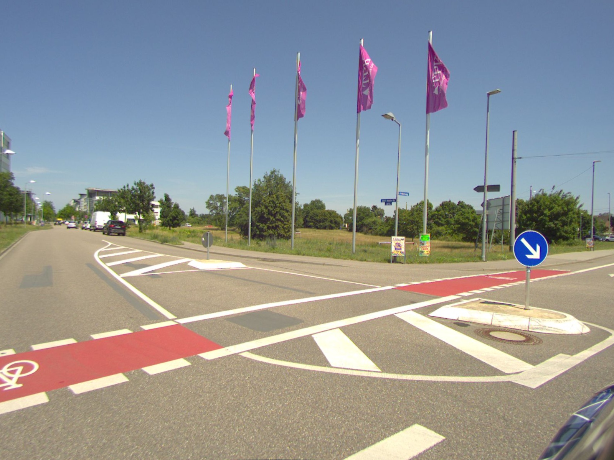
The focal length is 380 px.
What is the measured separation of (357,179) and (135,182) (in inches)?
1090

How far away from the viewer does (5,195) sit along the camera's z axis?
41017mm

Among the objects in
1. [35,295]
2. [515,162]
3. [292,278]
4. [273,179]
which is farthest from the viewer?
[273,179]

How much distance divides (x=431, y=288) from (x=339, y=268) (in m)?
5.09

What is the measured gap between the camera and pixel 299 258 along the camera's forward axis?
17814 mm

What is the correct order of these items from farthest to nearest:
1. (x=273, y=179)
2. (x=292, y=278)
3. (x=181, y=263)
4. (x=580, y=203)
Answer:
1. (x=580, y=203)
2. (x=273, y=179)
3. (x=181, y=263)
4. (x=292, y=278)

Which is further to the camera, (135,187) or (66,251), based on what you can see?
(135,187)

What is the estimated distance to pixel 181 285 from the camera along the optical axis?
9.14m

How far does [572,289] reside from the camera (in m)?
10.6

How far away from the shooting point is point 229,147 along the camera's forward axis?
29.0m

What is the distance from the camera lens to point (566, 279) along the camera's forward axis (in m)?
13.2

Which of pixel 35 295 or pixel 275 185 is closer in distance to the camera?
pixel 35 295

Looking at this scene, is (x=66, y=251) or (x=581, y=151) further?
(x=581, y=151)

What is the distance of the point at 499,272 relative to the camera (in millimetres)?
15474

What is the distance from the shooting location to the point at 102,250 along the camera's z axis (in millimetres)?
18754

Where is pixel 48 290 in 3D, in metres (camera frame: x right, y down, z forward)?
(-5.87, 1.33, 8.25)

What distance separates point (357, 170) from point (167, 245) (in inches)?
522

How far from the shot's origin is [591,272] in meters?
16.6

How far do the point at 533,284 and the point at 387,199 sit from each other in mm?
8660

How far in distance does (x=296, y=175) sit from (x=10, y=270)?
15.8 m

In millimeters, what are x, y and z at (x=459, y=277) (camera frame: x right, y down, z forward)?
(4760, 1438, 12412)

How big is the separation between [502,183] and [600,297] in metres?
12.0

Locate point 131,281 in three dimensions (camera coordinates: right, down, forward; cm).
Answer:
(-457, 130, 964)
